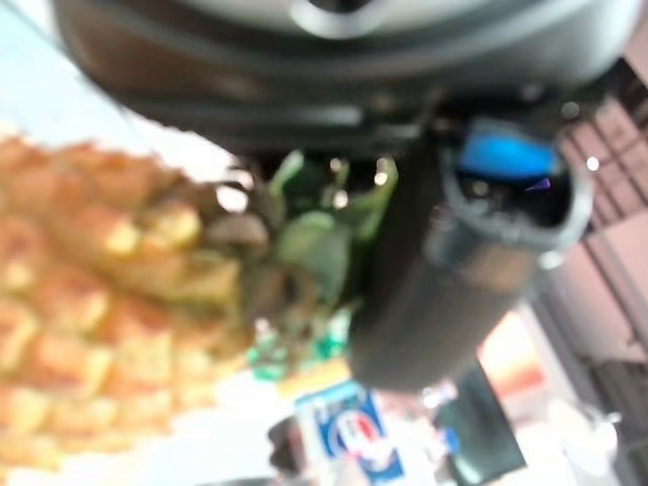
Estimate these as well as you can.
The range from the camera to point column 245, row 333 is 0.087 meters.
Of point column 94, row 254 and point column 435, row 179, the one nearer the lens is point column 435, row 179.
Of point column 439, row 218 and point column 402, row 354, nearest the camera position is point column 439, row 218.
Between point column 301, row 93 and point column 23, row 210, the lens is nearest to point column 301, row 93.
